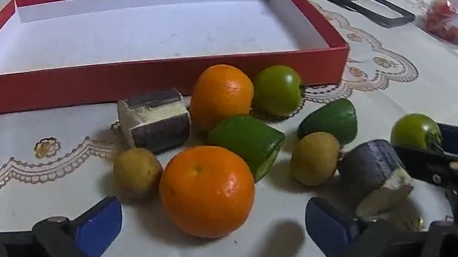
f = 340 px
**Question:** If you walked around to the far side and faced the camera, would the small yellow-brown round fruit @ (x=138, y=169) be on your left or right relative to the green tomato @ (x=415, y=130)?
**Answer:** right

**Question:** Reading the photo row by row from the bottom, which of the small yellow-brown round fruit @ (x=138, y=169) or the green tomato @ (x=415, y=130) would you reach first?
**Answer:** the small yellow-brown round fruit

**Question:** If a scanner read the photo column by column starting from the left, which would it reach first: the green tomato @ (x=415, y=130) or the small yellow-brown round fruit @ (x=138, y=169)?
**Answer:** the small yellow-brown round fruit

